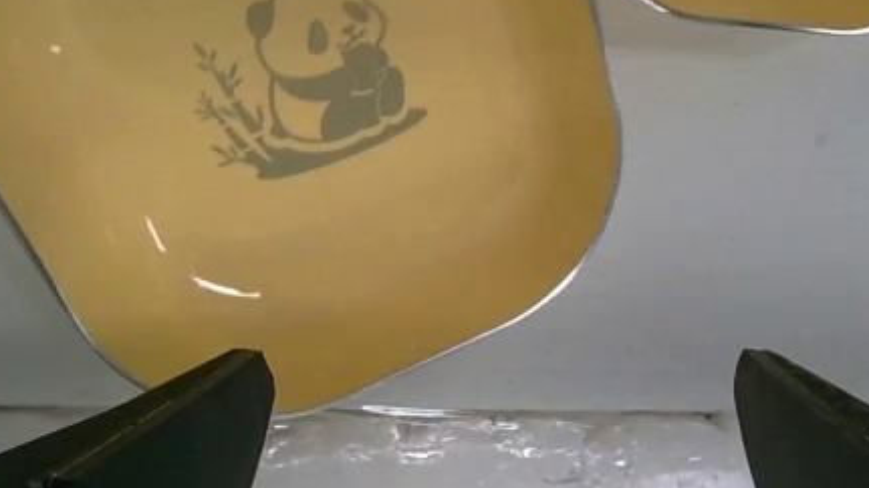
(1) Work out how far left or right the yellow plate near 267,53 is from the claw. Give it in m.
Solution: 0.062 m to the left.
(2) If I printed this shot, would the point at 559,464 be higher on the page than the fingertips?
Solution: No.
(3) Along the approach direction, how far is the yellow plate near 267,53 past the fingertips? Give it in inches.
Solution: ~3.6 in.
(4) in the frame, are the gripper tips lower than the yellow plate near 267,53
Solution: Yes.
